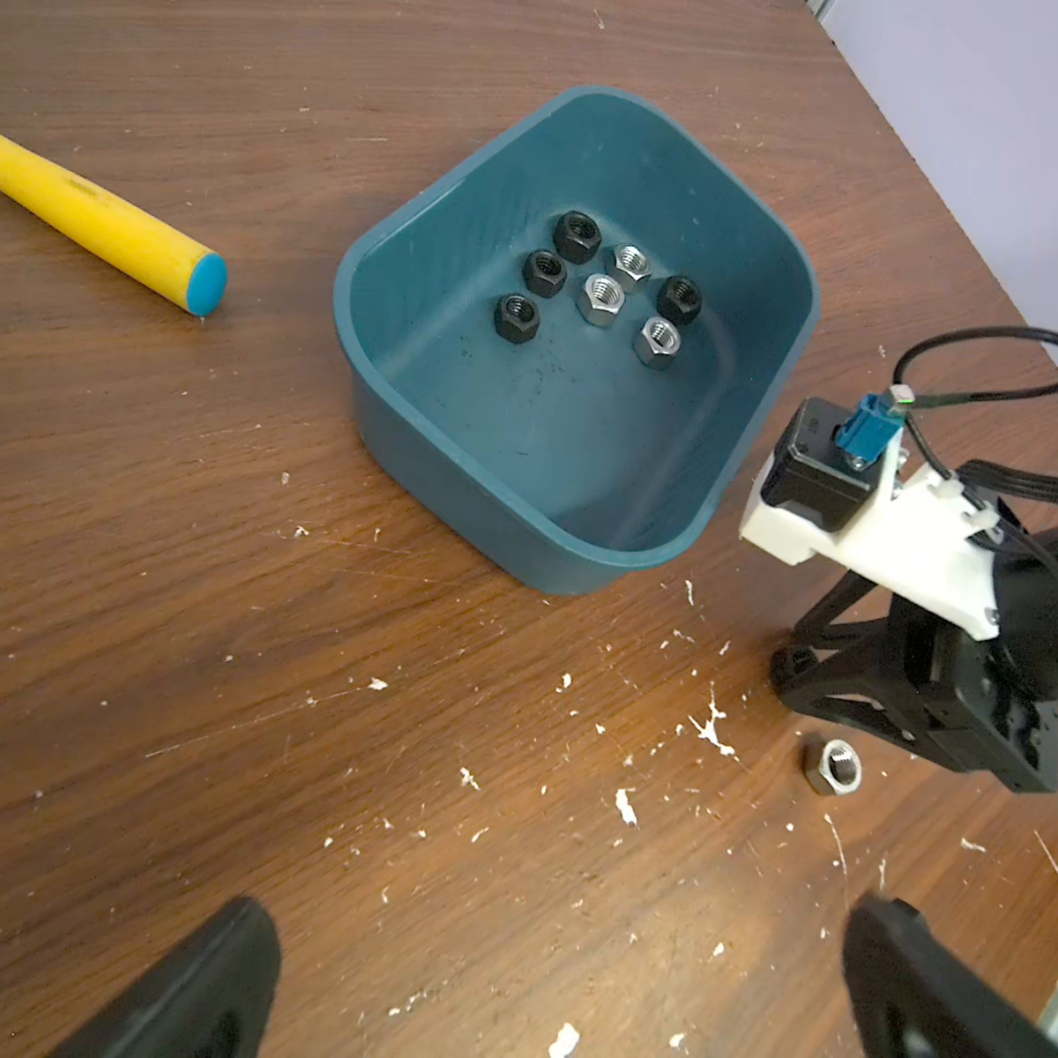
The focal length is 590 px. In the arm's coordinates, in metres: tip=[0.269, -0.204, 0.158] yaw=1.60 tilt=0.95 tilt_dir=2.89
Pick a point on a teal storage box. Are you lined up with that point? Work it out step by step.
Teal storage box: at (571, 453)
Where the gripper would land if lowered straight down: (411, 889)
Offset right in the picture ≈ 0.062 m
Offset up in the picture ≈ 0.185 m
Picture right, in the arm's axes = (cos(yaw), sin(yaw)) = (cos(1.60), sin(1.60)) = (-0.029, 1.000)
Picture up, in the arm's axes = (-sin(yaw), cos(yaw)) = (-1.000, -0.029)
Move = offset right × picture right + offset up × picture up = 0.062 × (-0.029, 1.000) + 0.185 × (-1.000, -0.029) = (-0.187, 0.057) m
Target = tip + move = (0.269, -0.204) + (-0.187, 0.057) = (0.082, -0.147) m
Length of the move = √((-0.187)² + 0.057²) = 0.195 m
Lined up (within 0.02 m)? 0.195 ≥ 0.02, so no
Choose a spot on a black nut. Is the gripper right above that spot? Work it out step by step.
Black nut: at (577, 240)
Where the gripper would land if lowered straight down: (411, 889)
Offset right in the picture ≈ 0.061 m
Offset up in the picture ≈ 0.311 m
Picture right, in the arm's axes = (cos(yaw), sin(yaw)) = (cos(1.60), sin(1.60)) = (-0.029, 1.000)
Picture up, in the arm's axes = (-sin(yaw), cos(yaw)) = (-1.000, -0.029)
Move = offset right × picture right + offset up × picture up = 0.061 × (-0.029, 1.000) + 0.311 × (-1.000, -0.029) = (-0.313, 0.052) m
Target = tip + move = (0.269, -0.204) + (-0.313, 0.052) = (-0.044, -0.152) m
Length of the move = √((-0.313)² + 0.052²) = 0.317 m
Lined up (within 0.02 m)? 0.317 ≥ 0.02, so no
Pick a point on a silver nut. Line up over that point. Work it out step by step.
Silver nut: at (659, 339)
Where the gripper would land if lowered straight down: (411, 889)
Offset right in the picture ≈ 0.117 m
Offset up in the picture ≈ 0.269 m
Picture right, in the arm's axes = (cos(yaw), sin(yaw)) = (cos(1.60), sin(1.60)) = (-0.029, 1.000)
Picture up, in the arm's axes = (-sin(yaw), cos(yaw)) = (-1.000, -0.029)
Move = offset right × picture right + offset up × picture up = 0.117 × (-0.029, 1.000) + 0.269 × (-1.000, -0.029) = (-0.272, 0.109) m
Target = tip + move = (0.269, -0.204) + (-0.272, 0.109) = (-0.003, -0.095) m
Length of the move = √((-0.272)² + 0.109²) = 0.293 m
Lined up before moving (within 0.02 m)? 0.293 ≥ 0.02, so no
